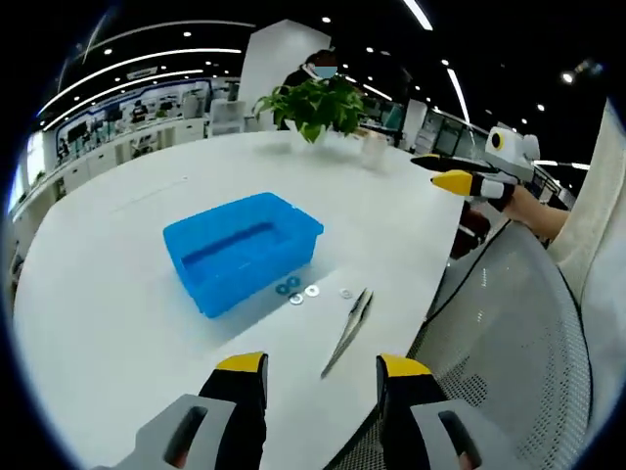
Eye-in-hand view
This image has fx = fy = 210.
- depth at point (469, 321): 21.4 centimetres
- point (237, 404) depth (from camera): 5.7 centimetres
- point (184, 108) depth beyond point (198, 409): 192.5 centimetres
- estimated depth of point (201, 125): 183.5 centimetres
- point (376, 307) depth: 23.3 centimetres
